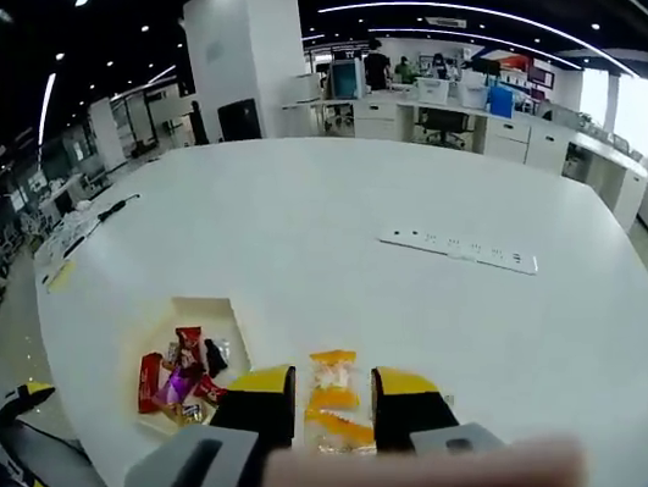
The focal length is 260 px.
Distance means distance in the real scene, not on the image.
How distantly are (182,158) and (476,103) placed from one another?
224.2 centimetres

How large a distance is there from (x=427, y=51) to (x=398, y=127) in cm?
476.1

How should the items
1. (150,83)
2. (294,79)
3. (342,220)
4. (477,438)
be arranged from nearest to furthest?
(477,438), (342,220), (294,79), (150,83)

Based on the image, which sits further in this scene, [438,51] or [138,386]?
[438,51]

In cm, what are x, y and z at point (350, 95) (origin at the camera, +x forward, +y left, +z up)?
(205.5, -23.0, 134.3)

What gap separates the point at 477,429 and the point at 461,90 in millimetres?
2409

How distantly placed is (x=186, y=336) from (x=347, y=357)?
0.209 metres

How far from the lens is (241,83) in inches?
91.52

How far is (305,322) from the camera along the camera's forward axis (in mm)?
320

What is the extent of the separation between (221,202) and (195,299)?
0.375 metres

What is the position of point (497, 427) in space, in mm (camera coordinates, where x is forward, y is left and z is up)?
(169, -178, -190)

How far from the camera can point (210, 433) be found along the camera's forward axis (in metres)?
0.050

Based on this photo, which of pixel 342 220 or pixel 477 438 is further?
pixel 342 220

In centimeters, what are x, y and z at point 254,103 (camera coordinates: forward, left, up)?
(240.2, 75.4, 150.8)

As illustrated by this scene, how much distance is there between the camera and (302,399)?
0.238 metres

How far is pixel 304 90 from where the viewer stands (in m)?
2.216

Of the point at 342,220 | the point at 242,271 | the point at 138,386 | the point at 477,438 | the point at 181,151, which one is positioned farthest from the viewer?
the point at 181,151

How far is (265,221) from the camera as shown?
0.527 meters

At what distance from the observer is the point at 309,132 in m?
3.223

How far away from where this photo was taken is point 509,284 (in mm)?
316

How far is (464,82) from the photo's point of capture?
1.630 meters

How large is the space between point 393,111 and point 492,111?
2.902 ft

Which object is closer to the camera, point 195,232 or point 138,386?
point 138,386
